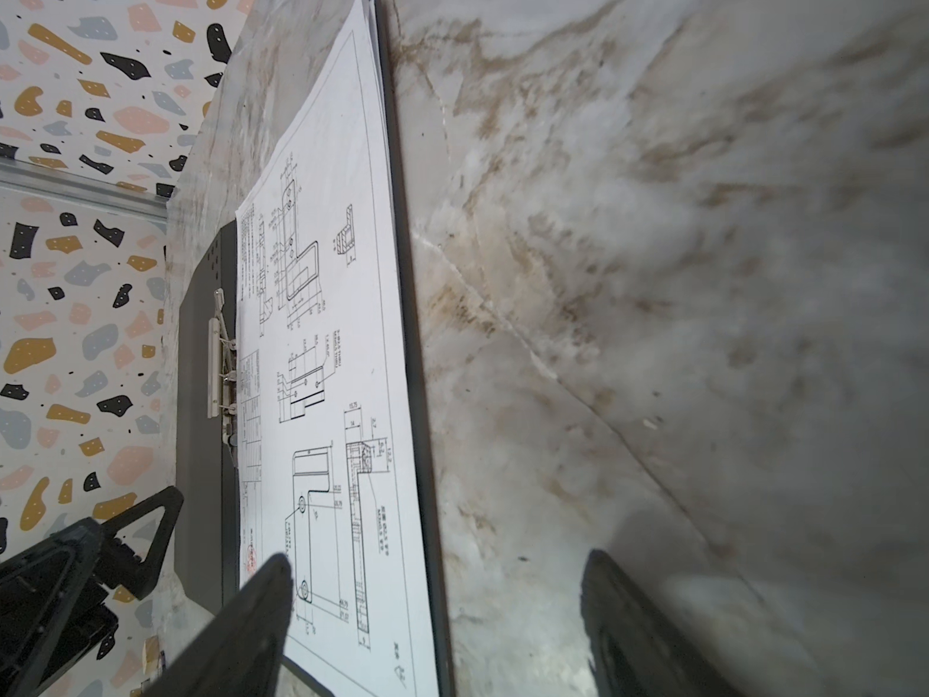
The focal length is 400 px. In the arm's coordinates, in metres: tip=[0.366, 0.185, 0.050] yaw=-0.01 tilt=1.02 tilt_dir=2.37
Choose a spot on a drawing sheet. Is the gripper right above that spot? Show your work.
Drawing sheet: pixel (325, 446)
Spot straight below the gripper: (516, 543)
Offset right in the image ≈ -0.118 m
Offset up in the image ≈ 0.020 m
Image right, in the arm's axes = (cos(yaw), sin(yaw)) = (cos(-0.01), sin(-0.01)) = (1.000, -0.010)
Image up, in the arm's axes = (-sin(yaw), cos(yaw)) = (0.010, 1.000)
Move = offset right * image right + offset up * image up = -0.118 * (1.000, -0.010) + 0.020 * (0.010, 1.000) = (-0.118, 0.021) m
New position = tip + move = (0.366, 0.185) + (-0.118, 0.021) = (0.248, 0.206) m
Length of the move = sqrt((-0.118)^2 + 0.021^2) = 0.120 m
Lined up (within 0.02 m)? 0.120 >= 0.02, so no
